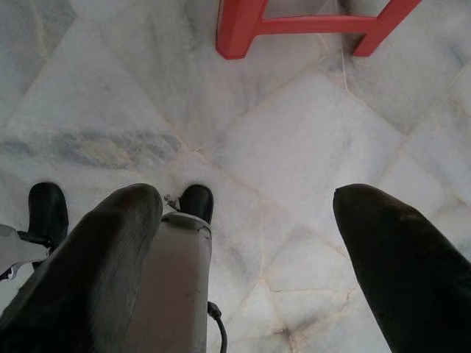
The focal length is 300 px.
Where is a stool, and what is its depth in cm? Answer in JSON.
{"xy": [241, 21], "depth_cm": 47.3}
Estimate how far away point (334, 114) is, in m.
0.639
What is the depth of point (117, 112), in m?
0.615
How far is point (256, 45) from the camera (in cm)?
62.0
